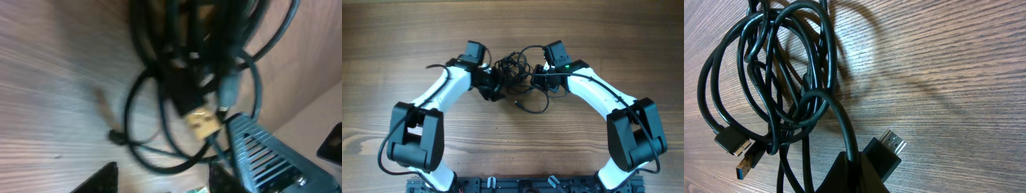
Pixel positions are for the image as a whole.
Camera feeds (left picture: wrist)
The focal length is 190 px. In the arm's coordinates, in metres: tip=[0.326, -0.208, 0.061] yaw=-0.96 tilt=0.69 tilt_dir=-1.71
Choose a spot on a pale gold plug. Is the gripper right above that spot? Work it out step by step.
Pale gold plug: pixel (204, 123)
Going straight down, the gripper lands at: (111, 82)
Error right in the image ≈ 0.023 m
Error up in the image ≈ 0.023 m (as if seen from straight overhead; perspective puts the point's pixel below the landing spot)
Image right, in the arm's axes = (cos(yaw), sin(yaw)) = (cos(-0.96), sin(-0.96)) = (0.574, -0.819)
Image up, in the arm's axes = (-sin(yaw), cos(yaw)) = (0.819, 0.574)
Move = error right × image right + error up × image up = 0.023 × (0.574, -0.819) + 0.023 × (0.819, 0.574) = (0.032, -0.006) m
Target = tip + move = (0.326, -0.208) + (0.032, -0.006) = (0.358, -0.214) m
Length of the move = √(0.032² + (-0.006)²) = 0.033 m
Lined up (within 0.02 m)? 0.033 ≥ 0.02, so no
